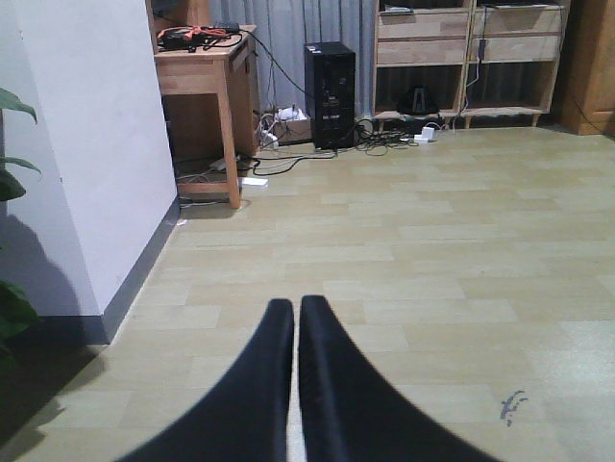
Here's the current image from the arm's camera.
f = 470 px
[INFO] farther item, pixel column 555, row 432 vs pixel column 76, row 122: pixel column 76, row 122
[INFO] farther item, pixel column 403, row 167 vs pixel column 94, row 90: pixel column 403, row 167
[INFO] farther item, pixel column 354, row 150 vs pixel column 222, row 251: pixel column 354, row 150
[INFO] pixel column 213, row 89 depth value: 2.03 m
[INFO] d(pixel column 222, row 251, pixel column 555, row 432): 1.27 m
